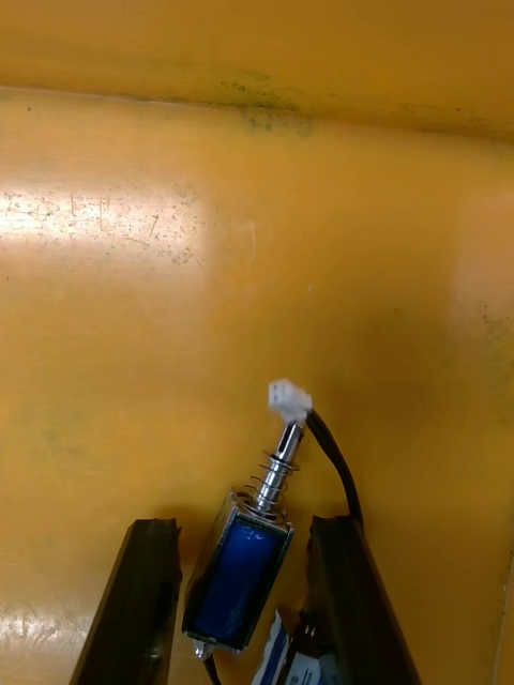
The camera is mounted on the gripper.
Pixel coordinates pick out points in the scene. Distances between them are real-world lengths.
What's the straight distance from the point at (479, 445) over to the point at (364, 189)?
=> My estimate is 72 millimetres.
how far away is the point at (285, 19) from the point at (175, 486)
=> They're about 102 millimetres apart.
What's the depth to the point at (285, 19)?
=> 70 millimetres from the camera.
